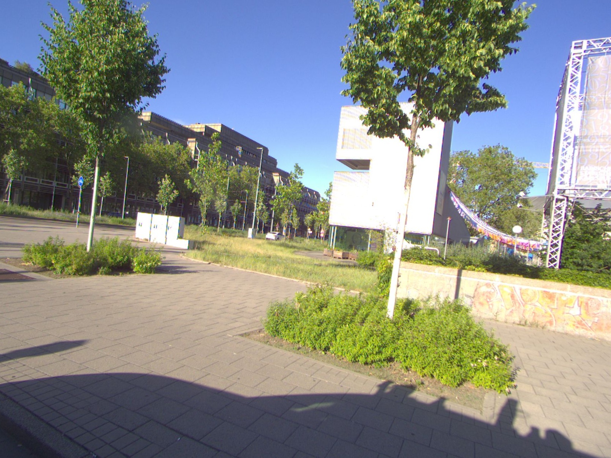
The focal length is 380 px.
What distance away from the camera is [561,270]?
1238 centimetres

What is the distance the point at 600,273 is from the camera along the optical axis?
1315 centimetres

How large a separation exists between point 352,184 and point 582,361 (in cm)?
3036

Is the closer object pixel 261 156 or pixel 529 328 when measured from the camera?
pixel 529 328

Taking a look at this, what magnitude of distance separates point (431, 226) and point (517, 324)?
24.8 metres

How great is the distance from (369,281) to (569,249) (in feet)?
28.3

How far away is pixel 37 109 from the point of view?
5277 centimetres

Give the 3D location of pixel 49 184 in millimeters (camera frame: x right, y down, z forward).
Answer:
(-44406, -7446, 64258)

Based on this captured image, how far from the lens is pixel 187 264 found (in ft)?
36.8

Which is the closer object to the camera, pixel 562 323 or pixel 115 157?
pixel 562 323

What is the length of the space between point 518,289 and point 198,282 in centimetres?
674

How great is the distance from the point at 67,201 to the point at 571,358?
87968 millimetres

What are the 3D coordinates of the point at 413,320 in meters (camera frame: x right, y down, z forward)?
(1.69, 1.39, 5.92)

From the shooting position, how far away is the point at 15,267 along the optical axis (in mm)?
7754

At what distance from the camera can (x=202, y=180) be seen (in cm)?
2648

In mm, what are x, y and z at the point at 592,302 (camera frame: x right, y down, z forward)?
(5433, 1344, 7293)

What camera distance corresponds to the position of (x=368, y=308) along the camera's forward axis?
19.8 ft

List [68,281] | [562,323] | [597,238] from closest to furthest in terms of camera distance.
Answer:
1. [68,281]
2. [562,323]
3. [597,238]

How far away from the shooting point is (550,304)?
7611 mm

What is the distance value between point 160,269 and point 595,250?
45.4 feet

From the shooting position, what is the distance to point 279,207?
38013 millimetres

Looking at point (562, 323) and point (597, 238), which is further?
point (597, 238)

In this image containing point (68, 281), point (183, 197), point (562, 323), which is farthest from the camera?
point (183, 197)
